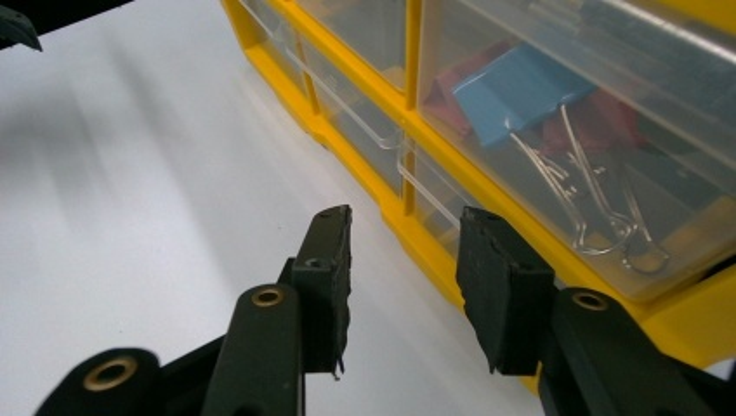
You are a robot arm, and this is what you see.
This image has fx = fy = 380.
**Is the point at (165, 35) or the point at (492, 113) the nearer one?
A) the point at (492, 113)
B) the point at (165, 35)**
A) the point at (492, 113)

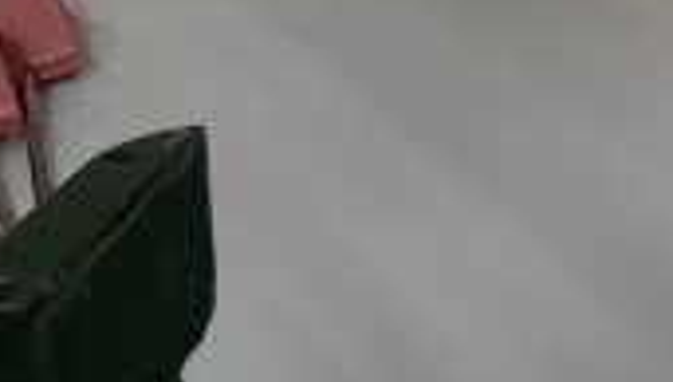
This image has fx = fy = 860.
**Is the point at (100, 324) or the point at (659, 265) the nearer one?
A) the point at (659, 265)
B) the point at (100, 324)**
B) the point at (100, 324)

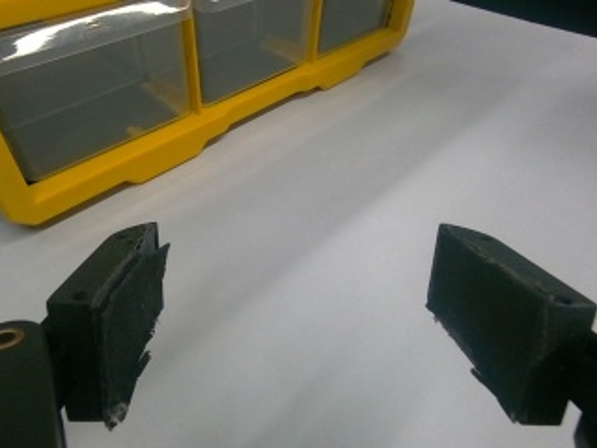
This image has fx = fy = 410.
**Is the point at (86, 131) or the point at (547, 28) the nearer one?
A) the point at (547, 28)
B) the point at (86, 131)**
B) the point at (86, 131)

